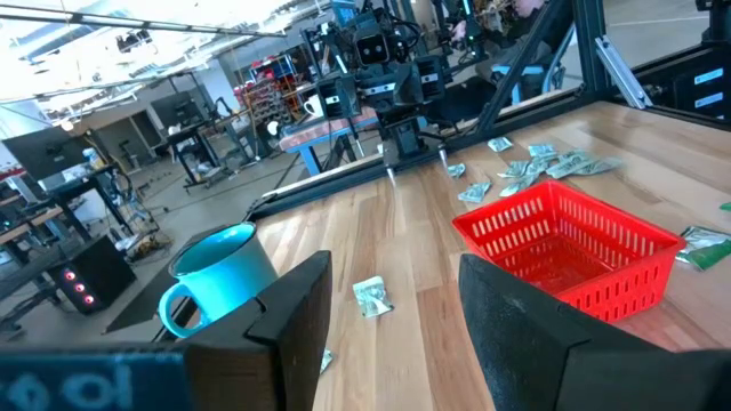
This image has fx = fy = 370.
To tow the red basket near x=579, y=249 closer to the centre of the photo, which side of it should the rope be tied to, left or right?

left

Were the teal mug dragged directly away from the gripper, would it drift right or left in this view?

left

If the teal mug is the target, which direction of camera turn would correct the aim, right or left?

left

